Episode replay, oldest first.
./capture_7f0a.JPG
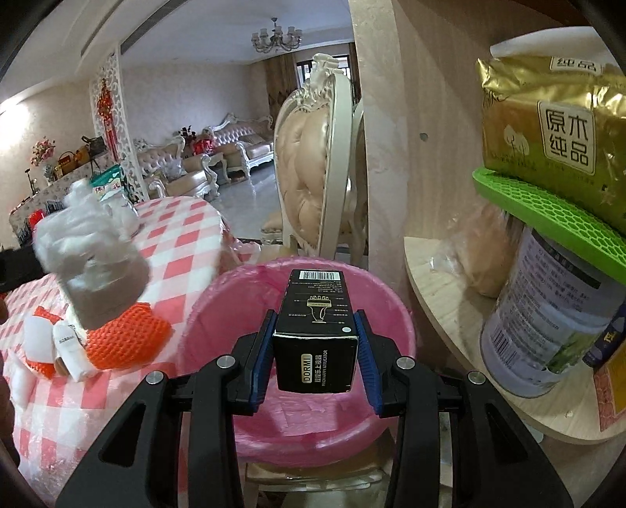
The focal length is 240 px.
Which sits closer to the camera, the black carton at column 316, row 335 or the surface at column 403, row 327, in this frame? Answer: black carton at column 316, row 335
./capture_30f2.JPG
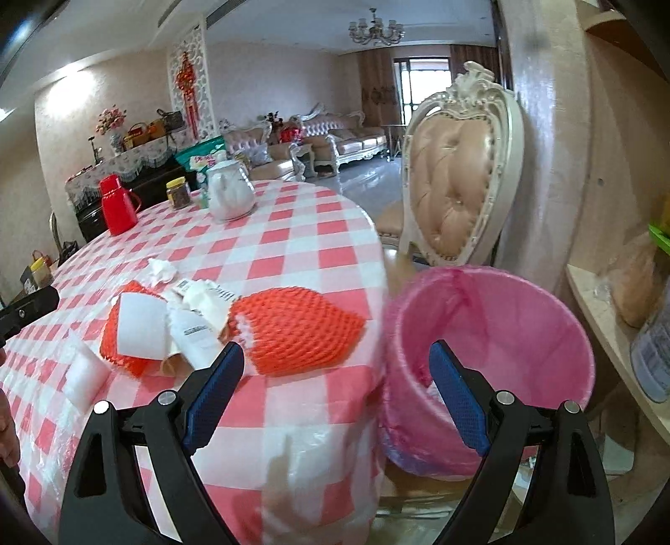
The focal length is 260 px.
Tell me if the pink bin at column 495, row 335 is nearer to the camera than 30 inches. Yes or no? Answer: Yes.
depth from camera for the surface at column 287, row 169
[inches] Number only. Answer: 115.7
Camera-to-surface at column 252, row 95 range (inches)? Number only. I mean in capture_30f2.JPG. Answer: 120.6
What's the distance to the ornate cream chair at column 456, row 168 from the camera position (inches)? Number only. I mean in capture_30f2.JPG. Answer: 18.8
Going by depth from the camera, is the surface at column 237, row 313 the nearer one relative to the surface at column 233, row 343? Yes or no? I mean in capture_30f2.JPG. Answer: No.
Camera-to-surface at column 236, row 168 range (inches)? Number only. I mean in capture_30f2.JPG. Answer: 21.7
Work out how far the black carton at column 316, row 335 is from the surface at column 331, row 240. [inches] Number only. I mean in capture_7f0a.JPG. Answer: 15.7
